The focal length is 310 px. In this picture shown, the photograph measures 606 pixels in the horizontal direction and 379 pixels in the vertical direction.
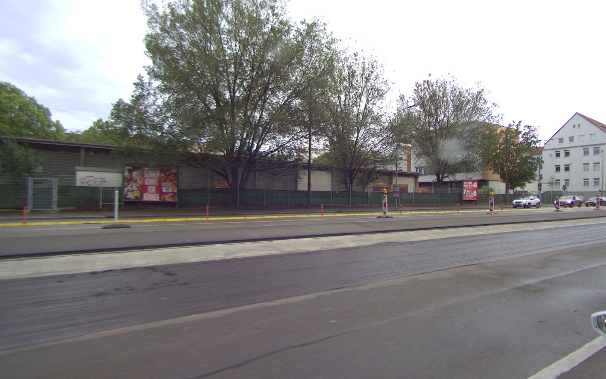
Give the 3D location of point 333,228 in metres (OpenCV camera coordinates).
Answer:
(1.02, 1.27, 11.13)

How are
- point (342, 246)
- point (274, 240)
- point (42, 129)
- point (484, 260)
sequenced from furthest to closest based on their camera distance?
point (42, 129)
point (274, 240)
point (342, 246)
point (484, 260)

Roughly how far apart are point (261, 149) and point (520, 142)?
47189mm

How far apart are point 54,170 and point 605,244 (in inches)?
1514

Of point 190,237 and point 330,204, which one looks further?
point 330,204

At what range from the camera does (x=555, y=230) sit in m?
12.7

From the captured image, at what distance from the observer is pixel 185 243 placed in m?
8.12

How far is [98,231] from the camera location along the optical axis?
9243mm

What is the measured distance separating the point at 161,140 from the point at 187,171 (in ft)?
36.0

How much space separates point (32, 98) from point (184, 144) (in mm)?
48007

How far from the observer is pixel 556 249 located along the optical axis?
27.5 ft

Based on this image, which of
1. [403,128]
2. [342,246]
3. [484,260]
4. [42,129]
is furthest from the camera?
[42,129]

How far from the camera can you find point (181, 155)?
23.7m

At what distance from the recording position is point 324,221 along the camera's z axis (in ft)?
41.2

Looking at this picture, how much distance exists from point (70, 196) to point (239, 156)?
13.5m

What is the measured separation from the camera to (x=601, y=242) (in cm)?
970

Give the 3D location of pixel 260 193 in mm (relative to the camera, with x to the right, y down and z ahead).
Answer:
(-4085, 170, 28385)

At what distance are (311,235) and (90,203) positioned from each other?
19.4 metres

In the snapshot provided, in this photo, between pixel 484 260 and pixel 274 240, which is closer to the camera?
pixel 484 260

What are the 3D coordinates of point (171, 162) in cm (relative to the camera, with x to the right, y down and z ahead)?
(-898, -190, 2090)

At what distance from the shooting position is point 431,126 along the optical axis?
39536mm

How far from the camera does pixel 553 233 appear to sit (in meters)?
11.7

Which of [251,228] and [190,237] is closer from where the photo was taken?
[190,237]
